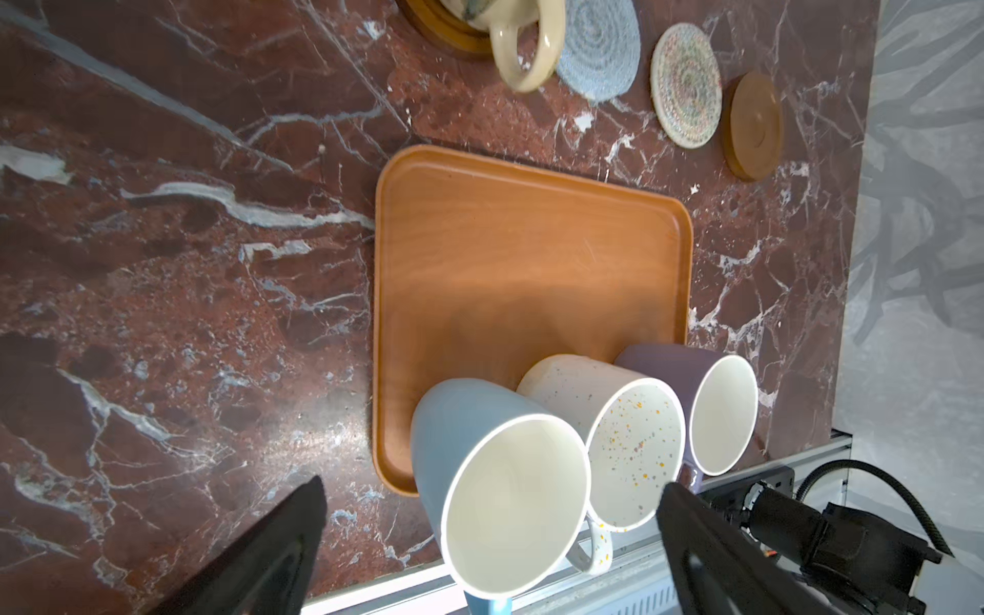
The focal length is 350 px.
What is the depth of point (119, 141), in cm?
17.0
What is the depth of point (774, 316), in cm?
46.0
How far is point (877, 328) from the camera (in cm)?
57.5
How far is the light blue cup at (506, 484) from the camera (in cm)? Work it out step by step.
Actual size ≈ 8.5 cm
Edges: (427, 514), (587, 455)
Apparent size = sqrt((587 - 427)^2 + (514 - 455)^2) = 171 px
Depth = focal length * actual size / apparent size = 350 * 8.5 / 171 = 17.4 cm
